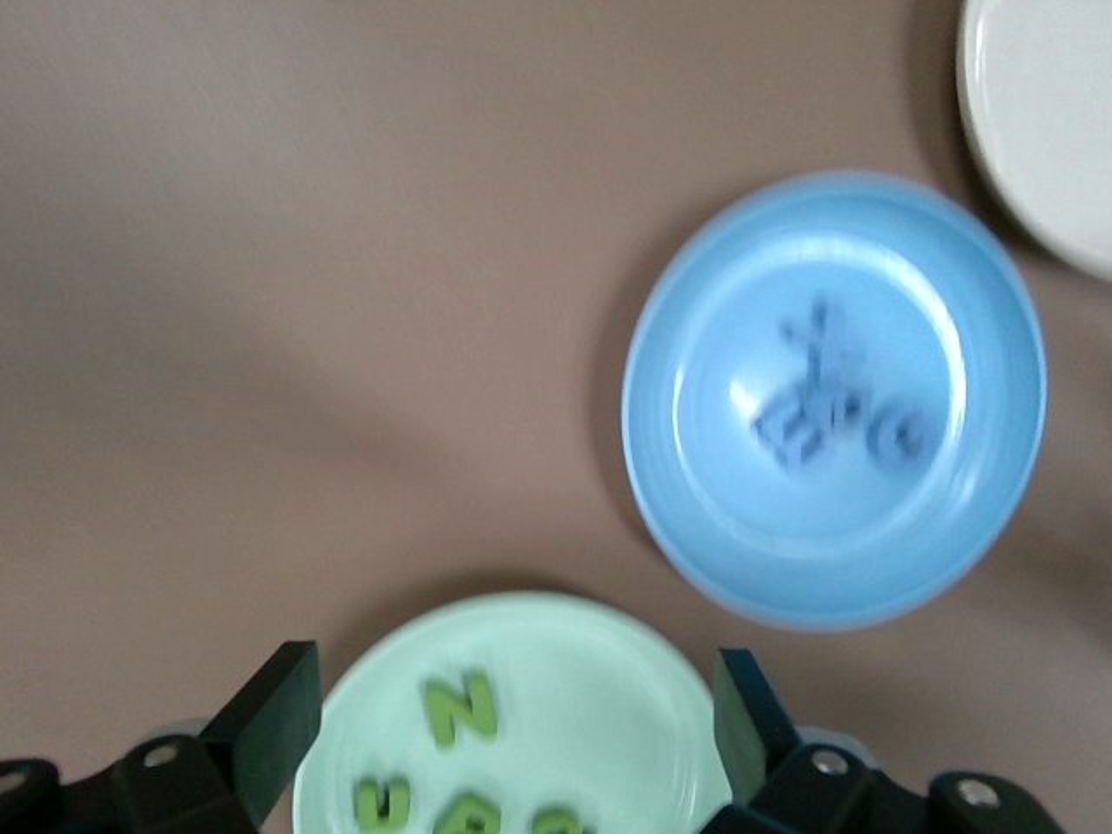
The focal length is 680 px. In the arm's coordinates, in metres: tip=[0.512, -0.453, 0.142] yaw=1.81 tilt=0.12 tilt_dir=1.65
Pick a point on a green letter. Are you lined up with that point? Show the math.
Green letter: pixel (449, 708)
Where the gripper would land: (502, 526)
Offset right in the picture ≈ -0.027 m
Offset up in the picture ≈ -0.081 m
Picture right, in the arm's axes = (cos(yaw), sin(yaw)) = (cos(1.81), sin(1.81)) = (-0.237, 0.972)
Picture up, in the arm's axes = (-sin(yaw), cos(yaw)) = (-0.972, -0.237)
Move = offset right × picture right + offset up × picture up = -0.027 × (-0.237, 0.972) + (-0.081) × (-0.972, -0.237) = (0.085, -0.007) m
New position = tip + move = (0.512, -0.453) + (0.085, -0.007) = (0.597, -0.460) m
Length of the move = √(0.085² + (-0.007)²) = 0.085 m
Lined up (within 0.02 m)? 0.085 ≥ 0.02, so no
